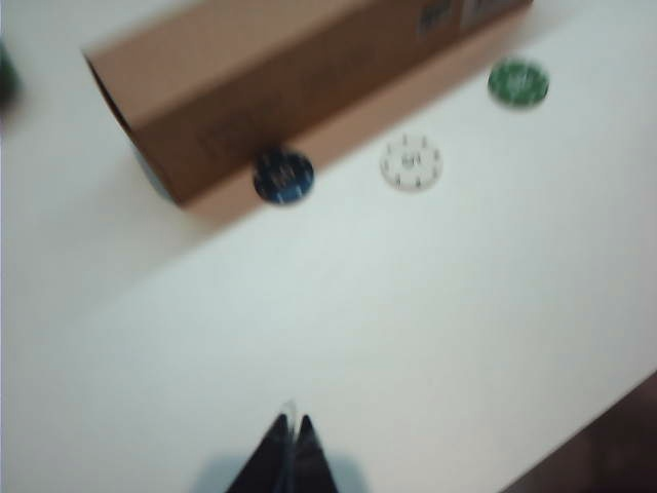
[request] depth from camera for the brown cardboard box seen at x=213, y=86
Measure in centimetres.
[reply] 23.7
[request] Could you estimate how far the blue chip seen at x=283, y=175 is from the camera, in centimetres?
[reply] 29.0
[request] Before I do anything, I need to know how wide the blue chip seen at x=283, y=175 is. Measure in centimetres.
[reply] 3.7
